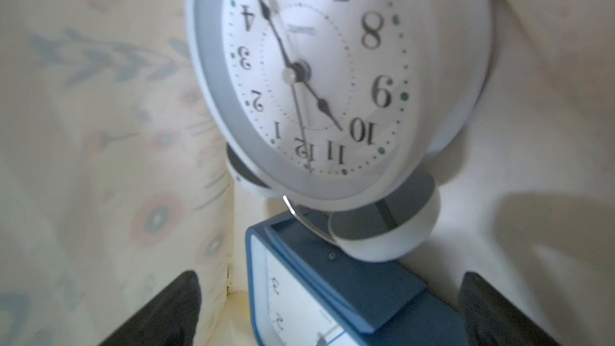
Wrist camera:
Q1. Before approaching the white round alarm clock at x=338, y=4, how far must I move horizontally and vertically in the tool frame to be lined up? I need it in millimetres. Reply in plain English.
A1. To line the gripper up with the white round alarm clock at x=338, y=4 in its own frame, it should move 1mm to the right and 85mm up.

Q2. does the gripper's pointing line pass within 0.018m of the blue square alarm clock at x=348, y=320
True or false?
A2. False

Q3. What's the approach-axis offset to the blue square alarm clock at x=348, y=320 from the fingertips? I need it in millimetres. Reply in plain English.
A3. Along where the gripper points, the separation between its tips and the blue square alarm clock at x=348, y=320 is 10mm.

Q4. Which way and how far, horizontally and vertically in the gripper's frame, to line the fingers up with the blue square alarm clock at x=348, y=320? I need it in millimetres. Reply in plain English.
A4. The alignment correction needed for the blue square alarm clock at x=348, y=320 in the end effector's frame is 7mm to the right and 33mm down.

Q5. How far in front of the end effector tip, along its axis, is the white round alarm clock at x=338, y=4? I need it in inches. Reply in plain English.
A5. The fingertips would come level with the white round alarm clock at x=338, y=4 after a forward move of 0.8in.

